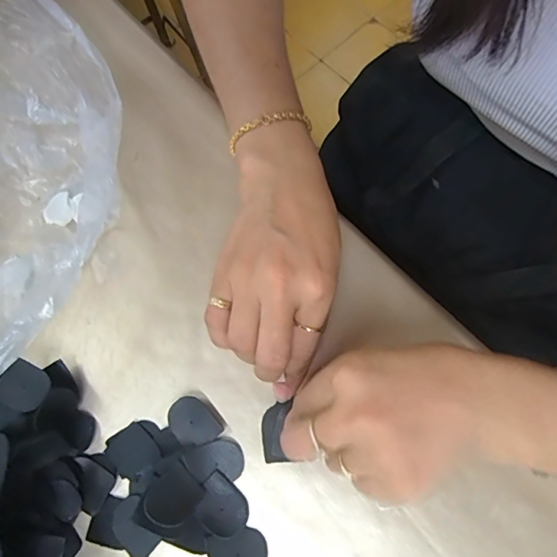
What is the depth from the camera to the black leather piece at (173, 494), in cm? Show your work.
Edge pixels: (149, 519), (194, 477)
True span across the view ≈ 3.6 cm
Span in the image = √((194 - 149)² + (519 - 477)²) = 62 px
Focal length ≈ 450 px
Distance = focal length · true span / span in the image = 450 · 3.6 / 62 = 26.1 cm
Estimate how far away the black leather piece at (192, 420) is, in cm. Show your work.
Edge pixels: (167, 422), (224, 422)
True span across the view ≈ 3.6 cm
Span in the image = 224 - 167 = 57 px
Distance = focal length · true span / span in the image = 450 · 3.6 / 57 = 28.4 cm
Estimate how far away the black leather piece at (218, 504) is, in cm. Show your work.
Edge pixels: (204, 484), (246, 525)
True span across the view ≈ 3.6 cm
Span in the image = √((246 - 204)² + (525 - 484)²) = 59 px
Distance = focal length · true span / span in the image = 450 · 3.6 / 59 = 27.5 cm
